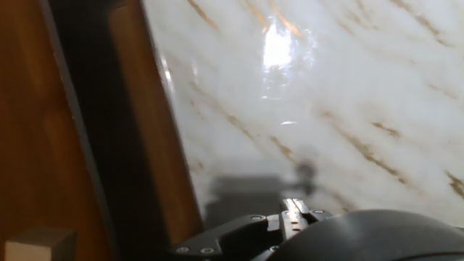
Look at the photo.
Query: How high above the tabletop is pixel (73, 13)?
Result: 17 mm
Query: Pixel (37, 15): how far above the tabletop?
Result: 272 mm
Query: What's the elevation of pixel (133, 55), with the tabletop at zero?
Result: 20 mm
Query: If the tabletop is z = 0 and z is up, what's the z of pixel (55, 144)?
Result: 271 mm
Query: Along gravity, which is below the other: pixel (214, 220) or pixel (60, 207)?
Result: pixel (214, 220)
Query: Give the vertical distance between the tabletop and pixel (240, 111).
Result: 0 mm
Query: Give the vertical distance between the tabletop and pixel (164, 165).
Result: 19 mm
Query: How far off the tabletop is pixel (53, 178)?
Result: 271 mm
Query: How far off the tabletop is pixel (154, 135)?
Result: 20 mm
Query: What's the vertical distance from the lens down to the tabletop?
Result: 490 mm
